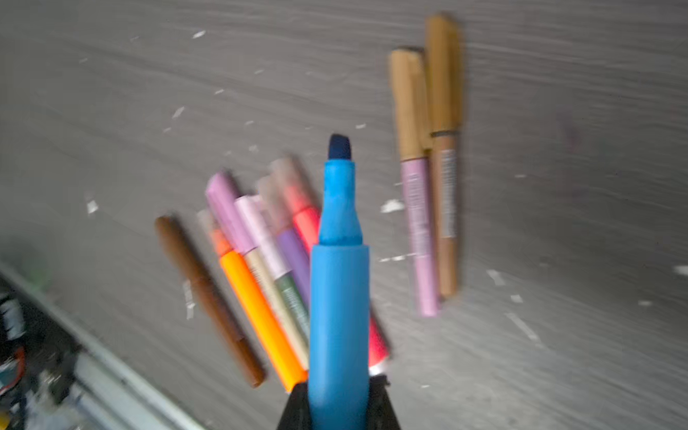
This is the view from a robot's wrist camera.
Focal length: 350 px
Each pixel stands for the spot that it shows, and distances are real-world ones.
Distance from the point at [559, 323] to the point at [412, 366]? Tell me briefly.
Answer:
approx 8cm
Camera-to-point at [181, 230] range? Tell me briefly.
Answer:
Depth: 27cm.
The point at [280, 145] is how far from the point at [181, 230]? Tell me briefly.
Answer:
roughly 11cm
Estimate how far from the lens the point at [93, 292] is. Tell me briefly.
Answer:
About 31cm.
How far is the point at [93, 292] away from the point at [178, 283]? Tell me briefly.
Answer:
About 11cm, straight-line.
